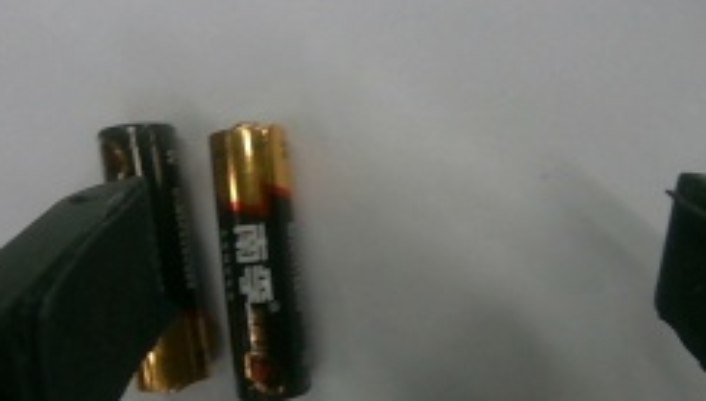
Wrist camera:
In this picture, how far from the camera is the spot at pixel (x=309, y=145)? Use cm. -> ~12.4 cm
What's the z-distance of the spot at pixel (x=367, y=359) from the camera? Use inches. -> ~4.8 in
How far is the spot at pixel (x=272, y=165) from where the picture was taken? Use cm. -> ~11.5 cm
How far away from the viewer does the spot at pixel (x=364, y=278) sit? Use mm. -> ~123 mm
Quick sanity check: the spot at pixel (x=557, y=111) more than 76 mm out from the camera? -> yes
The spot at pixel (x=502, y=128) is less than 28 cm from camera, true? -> yes
